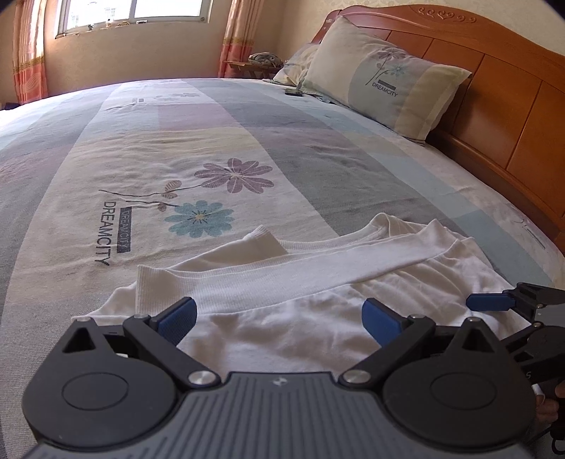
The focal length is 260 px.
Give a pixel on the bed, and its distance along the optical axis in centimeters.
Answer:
[212,148], 40.1 centimeters

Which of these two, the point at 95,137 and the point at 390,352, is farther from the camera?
the point at 95,137

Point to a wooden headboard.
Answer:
(512, 99)

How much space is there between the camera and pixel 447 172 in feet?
1.91

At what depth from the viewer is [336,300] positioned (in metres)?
0.18

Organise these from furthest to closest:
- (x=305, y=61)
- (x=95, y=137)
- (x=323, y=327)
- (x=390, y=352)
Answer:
(x=305, y=61) > (x=95, y=137) > (x=323, y=327) > (x=390, y=352)

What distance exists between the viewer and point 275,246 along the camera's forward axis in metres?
0.23

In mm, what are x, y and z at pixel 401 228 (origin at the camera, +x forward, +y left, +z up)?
(295, -148, 12)

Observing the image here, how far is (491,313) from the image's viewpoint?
20.2 cm

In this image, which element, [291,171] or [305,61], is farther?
[305,61]

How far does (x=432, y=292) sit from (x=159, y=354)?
23.0 centimetres

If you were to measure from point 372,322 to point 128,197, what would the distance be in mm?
278

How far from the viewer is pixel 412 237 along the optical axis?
0.945 feet

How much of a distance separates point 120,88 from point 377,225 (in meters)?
1.10

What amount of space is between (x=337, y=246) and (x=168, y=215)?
177 millimetres

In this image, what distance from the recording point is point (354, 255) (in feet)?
0.78

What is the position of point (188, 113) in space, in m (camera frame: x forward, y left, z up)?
(0.534, 0.211, 0.289)

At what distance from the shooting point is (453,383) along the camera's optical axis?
0.05m

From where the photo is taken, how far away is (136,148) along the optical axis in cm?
36.2
